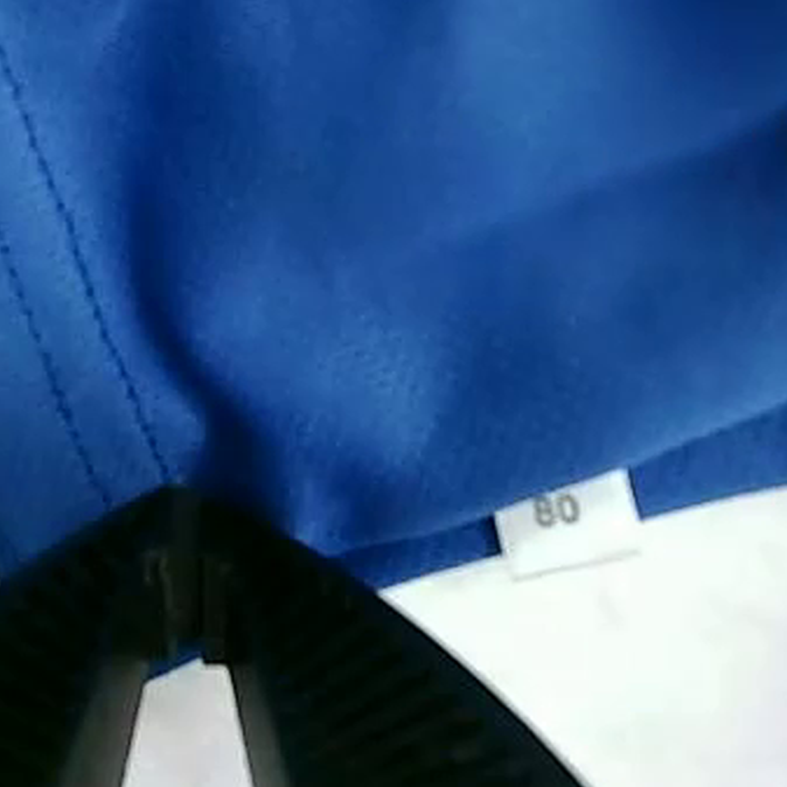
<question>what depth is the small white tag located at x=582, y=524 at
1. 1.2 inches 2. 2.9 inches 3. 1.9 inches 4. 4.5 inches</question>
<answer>4</answer>
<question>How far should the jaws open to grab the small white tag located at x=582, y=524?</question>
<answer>0.6 inches</answer>
